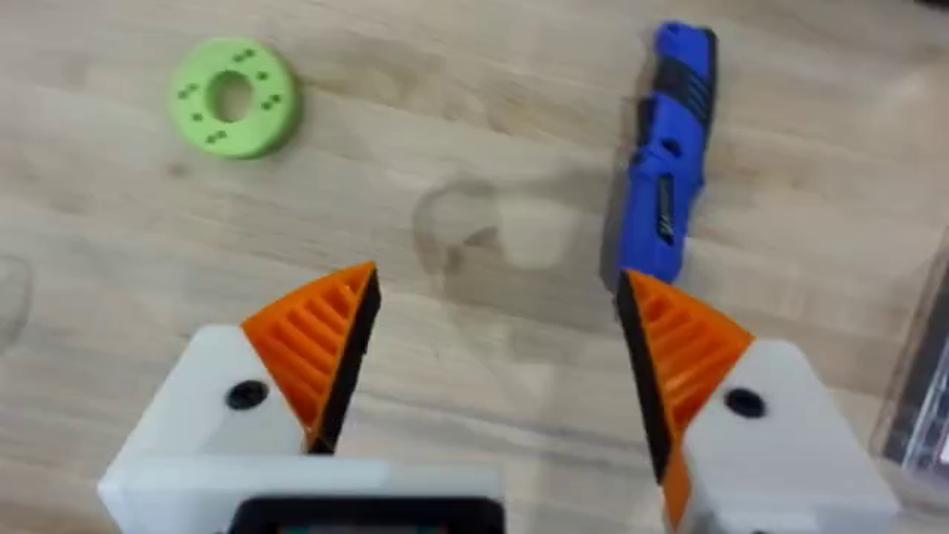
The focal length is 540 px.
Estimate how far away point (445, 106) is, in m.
0.42
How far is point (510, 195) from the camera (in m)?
0.42
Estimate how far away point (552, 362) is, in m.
0.43
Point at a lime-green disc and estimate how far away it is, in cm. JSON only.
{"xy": [245, 138], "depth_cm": 40.4}
